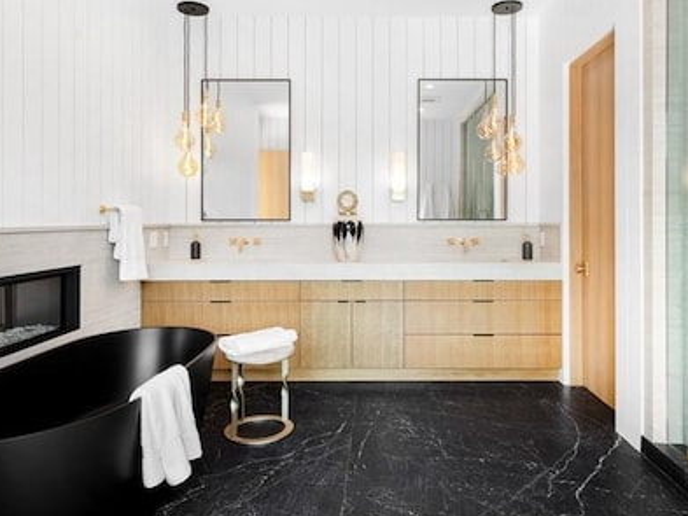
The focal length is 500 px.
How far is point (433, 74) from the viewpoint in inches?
158

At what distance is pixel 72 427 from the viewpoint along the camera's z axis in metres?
1.72

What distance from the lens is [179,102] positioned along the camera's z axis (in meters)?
4.12

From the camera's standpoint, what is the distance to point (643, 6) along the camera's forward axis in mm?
2345

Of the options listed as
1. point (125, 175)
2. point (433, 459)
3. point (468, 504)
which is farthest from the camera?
point (125, 175)

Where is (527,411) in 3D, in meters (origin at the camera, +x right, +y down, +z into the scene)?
(1.19, 0.98, 3.21)

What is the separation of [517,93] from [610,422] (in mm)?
2574

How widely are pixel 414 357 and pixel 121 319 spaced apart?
6.70 feet

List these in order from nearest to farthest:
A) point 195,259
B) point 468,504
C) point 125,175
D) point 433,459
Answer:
1. point 468,504
2. point 433,459
3. point 125,175
4. point 195,259

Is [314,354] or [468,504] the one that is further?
[314,354]

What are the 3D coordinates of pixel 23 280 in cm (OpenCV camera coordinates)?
(-154, 10, 256)

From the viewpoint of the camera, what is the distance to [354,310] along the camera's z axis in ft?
12.2

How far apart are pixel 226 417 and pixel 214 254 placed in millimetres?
1434

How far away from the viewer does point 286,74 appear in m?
4.08

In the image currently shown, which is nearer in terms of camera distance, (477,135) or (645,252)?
(645,252)

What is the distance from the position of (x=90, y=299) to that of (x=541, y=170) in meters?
3.37

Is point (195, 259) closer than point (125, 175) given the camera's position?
No

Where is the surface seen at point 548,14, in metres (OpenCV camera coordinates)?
(1.60, -1.90, 3.64)

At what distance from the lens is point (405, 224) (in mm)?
4115

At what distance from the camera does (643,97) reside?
2.39 metres

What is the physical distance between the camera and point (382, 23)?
3.99 m

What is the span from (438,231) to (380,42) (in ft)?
5.40

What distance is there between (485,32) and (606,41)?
134 centimetres
